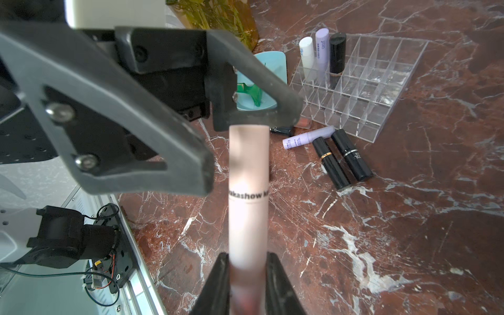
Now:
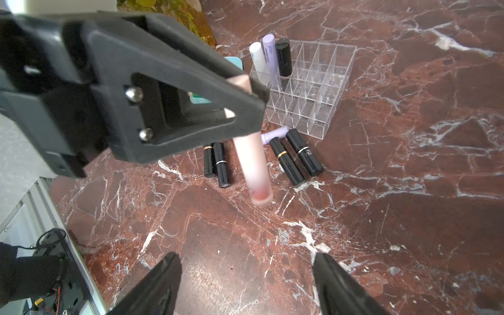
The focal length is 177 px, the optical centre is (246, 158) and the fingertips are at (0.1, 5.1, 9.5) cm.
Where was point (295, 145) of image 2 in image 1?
[342, 146]
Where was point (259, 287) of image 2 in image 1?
[294, 286]
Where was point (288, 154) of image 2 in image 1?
[333, 156]
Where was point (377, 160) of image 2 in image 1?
[440, 170]
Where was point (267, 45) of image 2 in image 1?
[320, 40]
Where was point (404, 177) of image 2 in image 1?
[476, 193]
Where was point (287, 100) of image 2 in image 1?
[336, 98]
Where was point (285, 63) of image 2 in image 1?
[338, 60]
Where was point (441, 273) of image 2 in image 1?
out of view
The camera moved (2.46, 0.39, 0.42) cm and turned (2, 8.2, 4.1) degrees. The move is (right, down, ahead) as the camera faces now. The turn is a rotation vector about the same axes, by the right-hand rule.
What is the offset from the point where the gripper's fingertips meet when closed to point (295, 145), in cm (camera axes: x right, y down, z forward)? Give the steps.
In image 1: (342, 146)
Lens distortion: small
Corrected for the turn = (342, 146) rotated by (-2, -8.2, -4.1) degrees = (310, 147)
Shift in x = 310 - 295 = 15 px
Pixels from centre = 310 - 246 = 64 px
Depth = (focal length * move right - pixels from centre * move ahead) / shift = (177 * 2.46 - 64 * 0.42) / 15 = (435.42 - 26.88) / 15 = 408.54 / 15 = 27.2 cm
Right of the camera: about 7.7 cm
Down from the camera: about -1.9 cm
Offset = (right, down, depth) - fingertips = (7.7, -1.9, 27.2) - (0.1, 5.1, 9.5) = (7.6, -7.0, 17.7) cm
Between the fingers? no
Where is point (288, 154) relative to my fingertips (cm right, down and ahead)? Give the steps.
In image 1: (333, 156)
Lens distortion: small
Corrected for the turn = (333, 156) rotated by (-2, -8.2, -4.1) degrees = (303, 157)
Shift in x = 303 - 288 = 15 px
Pixels from centre = 303 - 246 = 57 px
Depth = (focal length * move right - pixels from centre * move ahead) / shift = (177 * 2.46 - 57 * 0.42) / 15 = (435.42 - 23.94) / 15 = 411.48 / 15 = 27.4 cm
Right of the camera = (x - centre x) * depth / focal length = (288 - 246) * 27.4 / 177 = 6.5 cm
Down from the camera = (y - centre y) * depth / focal length = (154 - 158) * 27.4 / 177 = -0.6 cm
Offset = (right, down, depth) - fingertips = (6.5, -0.6, 27.4) - (0.1, 5.1, 9.5) = (6.4, -5.7, 17.9) cm
Between the fingers? no
